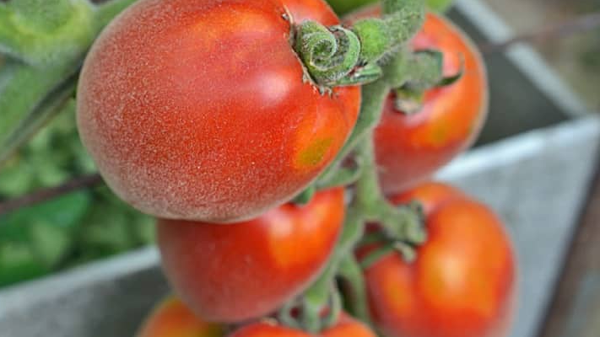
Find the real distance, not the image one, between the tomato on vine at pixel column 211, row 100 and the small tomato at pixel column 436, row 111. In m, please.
0.095

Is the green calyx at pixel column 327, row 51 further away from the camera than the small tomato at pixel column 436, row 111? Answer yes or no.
no

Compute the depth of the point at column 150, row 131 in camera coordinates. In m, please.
0.284

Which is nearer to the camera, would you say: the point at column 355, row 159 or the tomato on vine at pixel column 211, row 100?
tomato on vine at pixel column 211, row 100

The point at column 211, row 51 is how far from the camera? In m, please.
0.281

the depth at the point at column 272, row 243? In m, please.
0.337

